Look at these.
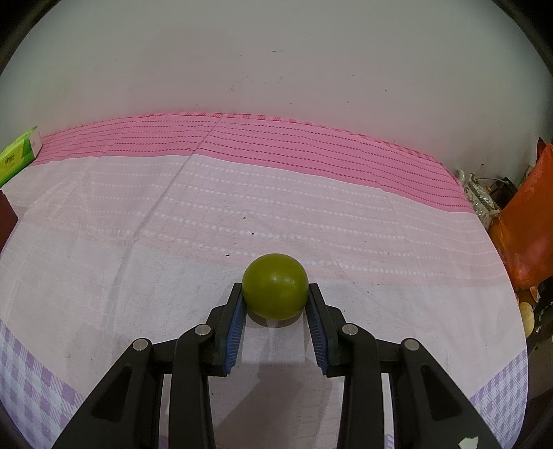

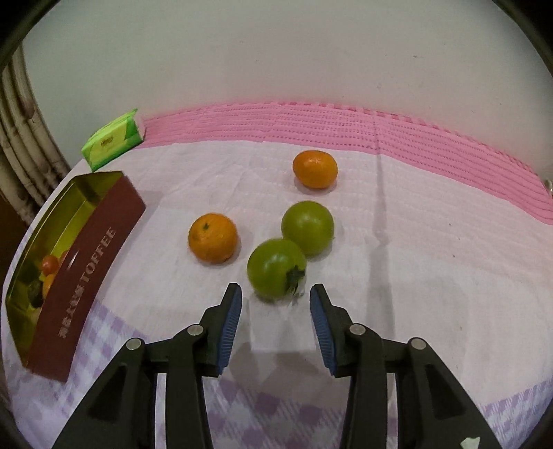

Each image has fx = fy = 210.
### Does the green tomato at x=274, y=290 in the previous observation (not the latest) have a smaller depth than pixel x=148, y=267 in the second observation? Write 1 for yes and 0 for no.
1

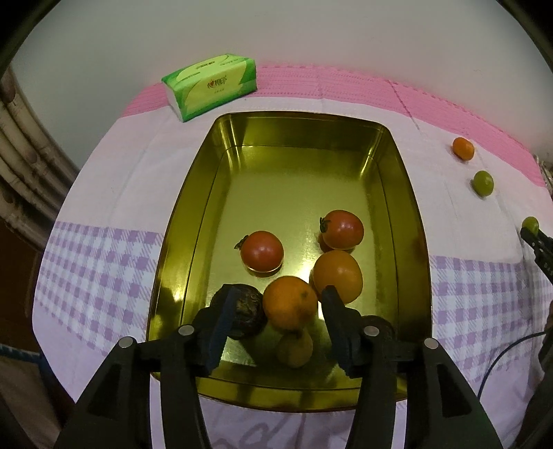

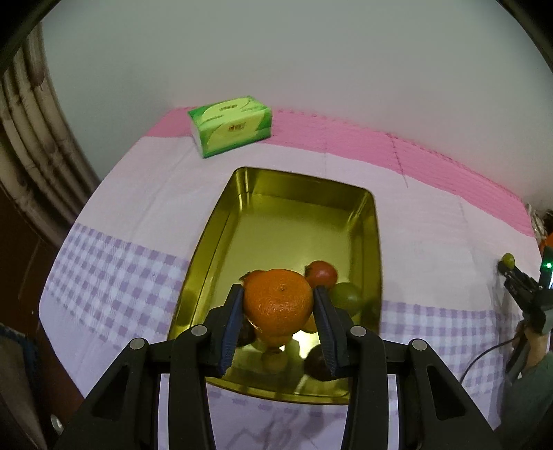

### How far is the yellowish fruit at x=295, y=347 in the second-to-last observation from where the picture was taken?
~12.2 cm

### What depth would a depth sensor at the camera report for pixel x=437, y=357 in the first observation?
~10.9 cm

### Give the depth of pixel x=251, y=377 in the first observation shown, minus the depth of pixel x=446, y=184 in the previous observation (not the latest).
-10.6 cm

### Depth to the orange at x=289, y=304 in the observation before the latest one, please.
~12.3 cm

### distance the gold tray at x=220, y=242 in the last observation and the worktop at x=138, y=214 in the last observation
~14.5 cm

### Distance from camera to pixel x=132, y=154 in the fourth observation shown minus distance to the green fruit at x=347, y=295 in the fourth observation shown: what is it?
~16.2 cm

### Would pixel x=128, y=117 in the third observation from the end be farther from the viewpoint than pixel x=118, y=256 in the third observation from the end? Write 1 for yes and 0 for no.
1

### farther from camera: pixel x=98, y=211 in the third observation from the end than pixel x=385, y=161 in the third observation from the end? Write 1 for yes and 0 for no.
0

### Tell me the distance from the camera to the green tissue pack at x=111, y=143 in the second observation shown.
~29.0 cm

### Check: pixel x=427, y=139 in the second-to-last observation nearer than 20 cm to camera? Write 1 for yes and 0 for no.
0

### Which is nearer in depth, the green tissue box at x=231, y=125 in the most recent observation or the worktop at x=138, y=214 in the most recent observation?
The worktop

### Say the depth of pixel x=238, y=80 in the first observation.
~27.0 cm

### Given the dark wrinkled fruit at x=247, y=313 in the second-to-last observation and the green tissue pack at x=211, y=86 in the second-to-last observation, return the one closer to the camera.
The dark wrinkled fruit

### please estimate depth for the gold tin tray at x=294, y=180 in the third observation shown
~20.2 cm

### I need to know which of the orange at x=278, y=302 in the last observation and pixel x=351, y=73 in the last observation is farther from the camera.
Pixel x=351, y=73 in the last observation

